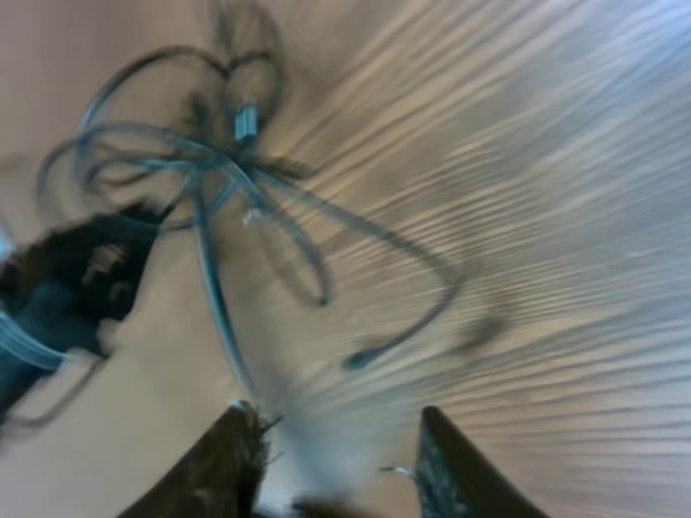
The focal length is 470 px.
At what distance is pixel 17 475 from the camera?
34.23 inches

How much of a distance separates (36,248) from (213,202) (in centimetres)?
14.7

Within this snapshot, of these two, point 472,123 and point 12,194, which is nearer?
point 472,123

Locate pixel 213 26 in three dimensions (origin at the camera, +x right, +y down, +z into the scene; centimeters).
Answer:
(-8.6, -15.3, 30.4)

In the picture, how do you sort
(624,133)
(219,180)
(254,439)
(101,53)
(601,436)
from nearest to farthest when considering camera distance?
(254,439)
(624,133)
(601,436)
(219,180)
(101,53)

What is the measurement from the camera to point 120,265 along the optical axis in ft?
1.07

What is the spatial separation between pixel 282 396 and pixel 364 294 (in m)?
0.23

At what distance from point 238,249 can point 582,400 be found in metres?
0.30

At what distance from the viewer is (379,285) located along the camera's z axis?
1.008 ft

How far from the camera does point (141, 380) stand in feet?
3.28

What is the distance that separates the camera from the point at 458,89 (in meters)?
0.21

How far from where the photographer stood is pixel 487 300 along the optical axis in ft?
0.82

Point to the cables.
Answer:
(199, 166)

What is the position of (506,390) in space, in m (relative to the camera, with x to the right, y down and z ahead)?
(0.093, 0.076, 0.269)

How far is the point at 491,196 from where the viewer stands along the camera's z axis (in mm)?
219

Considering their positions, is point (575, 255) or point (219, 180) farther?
point (219, 180)

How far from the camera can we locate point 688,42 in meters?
0.15

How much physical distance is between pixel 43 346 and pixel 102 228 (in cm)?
8.3
